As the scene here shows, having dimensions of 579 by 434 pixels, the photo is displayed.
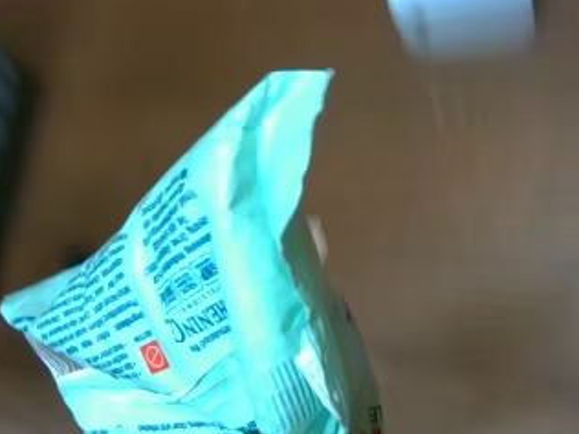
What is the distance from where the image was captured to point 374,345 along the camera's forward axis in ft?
1.214

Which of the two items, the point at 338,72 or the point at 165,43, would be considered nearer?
the point at 338,72

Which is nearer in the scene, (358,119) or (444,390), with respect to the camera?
(444,390)

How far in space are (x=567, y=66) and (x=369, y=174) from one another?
0.134m

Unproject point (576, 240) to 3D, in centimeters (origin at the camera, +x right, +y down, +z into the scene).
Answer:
(15.8, 1.3, 32.1)

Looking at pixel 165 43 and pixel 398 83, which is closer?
pixel 398 83

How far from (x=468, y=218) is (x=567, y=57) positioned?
0.108 meters

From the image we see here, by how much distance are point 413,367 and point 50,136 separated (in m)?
0.414

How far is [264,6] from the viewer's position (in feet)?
1.545

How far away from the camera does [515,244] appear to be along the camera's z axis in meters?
0.338

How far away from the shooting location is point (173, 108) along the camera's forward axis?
19.75 inches

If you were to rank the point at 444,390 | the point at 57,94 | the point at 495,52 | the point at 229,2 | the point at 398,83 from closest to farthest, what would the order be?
the point at 444,390 → the point at 495,52 → the point at 398,83 → the point at 229,2 → the point at 57,94

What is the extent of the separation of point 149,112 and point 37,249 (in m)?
0.172

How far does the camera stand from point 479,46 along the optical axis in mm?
373

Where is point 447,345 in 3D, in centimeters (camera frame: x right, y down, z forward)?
(9.4, 7.6, 34.6)

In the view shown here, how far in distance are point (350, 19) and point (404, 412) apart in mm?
270

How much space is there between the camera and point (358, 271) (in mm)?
386

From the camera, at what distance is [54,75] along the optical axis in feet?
1.955

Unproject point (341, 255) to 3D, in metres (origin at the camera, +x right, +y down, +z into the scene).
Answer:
(0.035, 0.026, 0.395)

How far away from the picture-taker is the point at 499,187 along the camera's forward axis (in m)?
0.349

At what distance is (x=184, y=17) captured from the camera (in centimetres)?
51.5

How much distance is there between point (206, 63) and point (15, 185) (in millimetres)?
246

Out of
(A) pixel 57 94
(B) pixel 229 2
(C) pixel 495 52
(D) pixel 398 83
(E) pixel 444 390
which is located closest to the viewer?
(E) pixel 444 390
